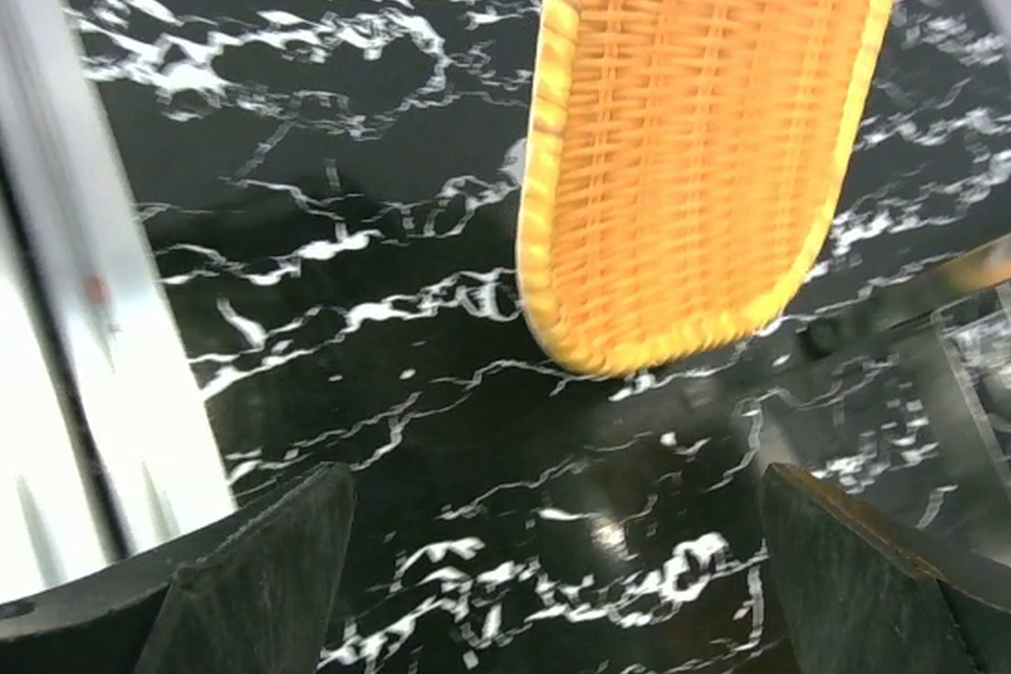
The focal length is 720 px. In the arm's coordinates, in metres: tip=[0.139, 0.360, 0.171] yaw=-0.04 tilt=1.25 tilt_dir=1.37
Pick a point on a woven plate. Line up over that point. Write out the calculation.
Woven plate: pixel (704, 74)
Spot straight below the gripper: (390, 560)
Gap right in the picture ≈ 0.074 m
Gap up in the picture ≈ 0.162 m
Picture right, in the arm's axes = (cos(yaw), sin(yaw)) = (cos(-0.04), sin(-0.04)) = (0.999, -0.040)
Picture up, in the arm's axes = (-sin(yaw), cos(yaw)) = (0.040, 0.999)
Move = gap right × picture right + gap up × picture up = 0.074 × (0.999, -0.040) + 0.162 × (0.040, 0.999) = (0.080, 0.159) m
Goal = tip + move = (0.139, 0.360) + (0.080, 0.159) = (0.219, 0.519) m
Distance to move = √(0.080² + 0.159²) = 0.178 m
Lined up before the move (within 0.02 m)? 0.178 ≥ 0.02, so no
